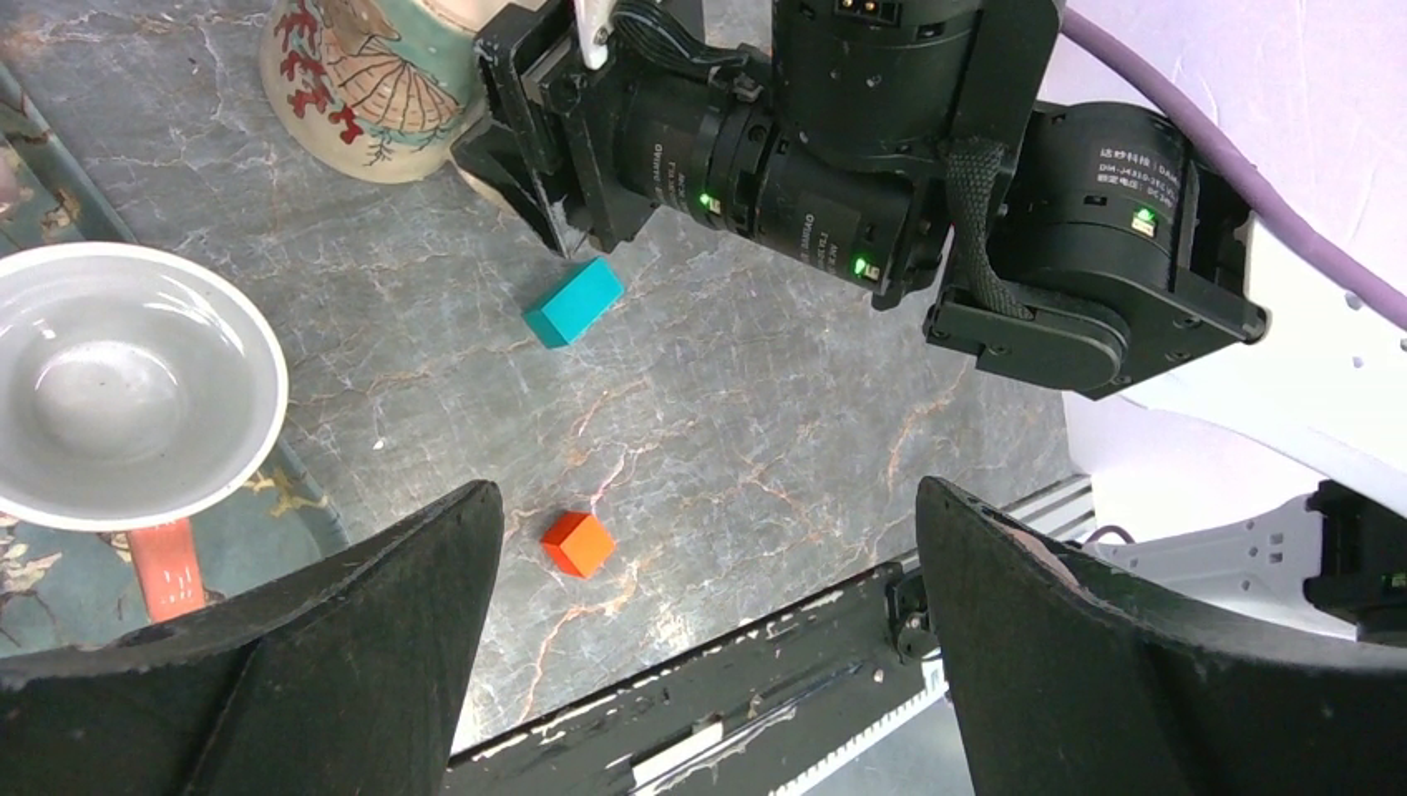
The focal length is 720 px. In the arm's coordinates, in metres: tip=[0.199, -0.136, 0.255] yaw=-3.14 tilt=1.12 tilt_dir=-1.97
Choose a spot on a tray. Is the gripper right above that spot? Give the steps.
Tray: pixel (70, 596)
Spot straight below the gripper: (377, 478)
Offset right in the image ≈ -0.108 m
Offset up in the image ≈ -0.043 m
Image right, in the arm's axes = (cos(yaw), sin(yaw)) = (cos(-3.14), sin(-3.14)) = (-1.000, -0.002)
Image up, in the arm's axes = (-sin(yaw), cos(yaw)) = (0.002, -1.000)
Move = offset right · image right + offset up · image up = -0.108 · (-1.000, -0.002) + (-0.043) · (0.002, -1.000) = (0.108, 0.043) m
Target = tip + move = (0.199, -0.136) + (0.108, 0.043) = (0.307, -0.093) m
Length of the move = √(0.108² + 0.043²) = 0.116 m
Lined up (within 0.02 m)? 0.116 ≥ 0.02, so no
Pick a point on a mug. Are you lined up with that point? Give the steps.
Mug: pixel (369, 75)
Spot straight below the gripper: (377, 478)
Offset right in the image ≈ -0.030 m
Offset up in the image ≈ 0.157 m
Image right, in the arm's axes = (cos(yaw), sin(yaw)) = (cos(-3.14), sin(-3.14)) = (-1.000, -0.002)
Image up, in the arm's axes = (-sin(yaw), cos(yaw)) = (0.002, -1.000)
Move = offset right · image right + offset up · image up = -0.030 · (-1.000, -0.002) + 0.157 · (0.002, -1.000) = (0.030, -0.157) m
Target = tip + move = (0.199, -0.136) + (0.030, -0.157) = (0.229, -0.293) m
Length of the move = √(0.030² + (-0.157)²) = 0.160 m
Lined up (within 0.02 m)? 0.160 ≥ 0.02, so no
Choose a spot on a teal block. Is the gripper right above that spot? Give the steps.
Teal block: pixel (564, 314)
Spot straight below the gripper: (377, 478)
Offset right in the image ≈ 0.084 m
Offset up in the image ≈ 0.086 m
Image right, in the arm's axes = (cos(yaw), sin(yaw)) = (cos(-3.14), sin(-3.14)) = (-1.000, -0.002)
Image up, in the arm's axes = (-sin(yaw), cos(yaw)) = (0.002, -1.000)
Move = offset right · image right + offset up · image up = 0.084 · (-1.000, -0.002) + 0.086 · (0.002, -1.000) = (-0.084, -0.086) m
Target = tip + move = (0.199, -0.136) + (-0.084, -0.086) = (0.115, -0.222) m
Length of the move = √((-0.084)² + (-0.086)²) = 0.120 m
Lined up (within 0.02 m)? 0.120 ≥ 0.02, so no
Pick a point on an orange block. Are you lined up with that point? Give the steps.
Orange block: pixel (578, 543)
Spot straight below the gripper: (377, 478)
Offset right in the image ≈ 0.096 m
Offset up in the image ≈ -0.035 m
Image right, in the arm's axes = (cos(yaw), sin(yaw)) = (cos(-3.14), sin(-3.14)) = (-1.000, -0.002)
Image up, in the arm's axes = (-sin(yaw), cos(yaw)) = (0.002, -1.000)
Move = offset right · image right + offset up · image up = 0.096 · (-1.000, -0.002) + (-0.035) · (0.002, -1.000) = (-0.096, 0.035) m
Target = tip + move = (0.199, -0.136) + (-0.096, 0.035) = (0.103, -0.101) m
Length of the move = √((-0.096)² + 0.035²) = 0.102 m
Lined up (within 0.02 m)? 0.102 ≥ 0.02, so no
